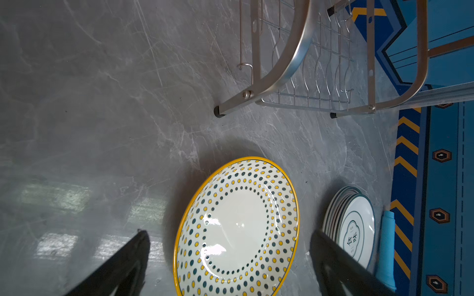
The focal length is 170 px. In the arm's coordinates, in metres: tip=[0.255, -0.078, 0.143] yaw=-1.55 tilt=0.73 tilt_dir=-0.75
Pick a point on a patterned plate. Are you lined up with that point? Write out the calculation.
Patterned plate: at (236, 244)
Going straight down, the gripper lands at: (172, 192)
Gap right in the picture ≈ 0.089 m
Gap up in the picture ≈ -0.081 m
Picture right, in the arm's axes = (cos(yaw), sin(yaw)) = (cos(-1.55), sin(-1.55)) = (0.021, -1.000)
Picture up, in the arm's axes = (-sin(yaw), cos(yaw)) = (1.000, 0.021)
Move = gap right × picture right + gap up × picture up = 0.089 × (0.021, -1.000) + (-0.081) × (1.000, 0.021) = (-0.079, -0.091) m
New position = tip + move = (0.255, -0.078) + (-0.079, -0.091) = (0.176, -0.169) m
Distance to move = √((-0.079)² + (-0.091)²) = 0.121 m
Lined up (within 0.02 m)? 0.121 ≥ 0.02, so no
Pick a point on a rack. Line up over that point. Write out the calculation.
Rack: at (305, 49)
Going straight down, the gripper lands at: (172, 192)
Gap right in the picture ≈ 0.057 m
Gap up in the picture ≈ 0.116 m
Picture right, in the arm's axes = (cos(yaw), sin(yaw)) = (cos(-1.55), sin(-1.55)) = (0.021, -1.000)
Picture up, in the arm's axes = (-sin(yaw), cos(yaw)) = (1.000, 0.021)
Move = gap right × picture right + gap up × picture up = 0.057 × (0.021, -1.000) + 0.116 × (1.000, 0.021) = (0.117, -0.055) m
New position = tip + move = (0.255, -0.078) + (0.117, -0.055) = (0.372, -0.133) m
Distance to move = √(0.117² + (-0.055)²) = 0.129 m
Lined up already (within 0.02 m)? 0.129 ≥ 0.02, so no
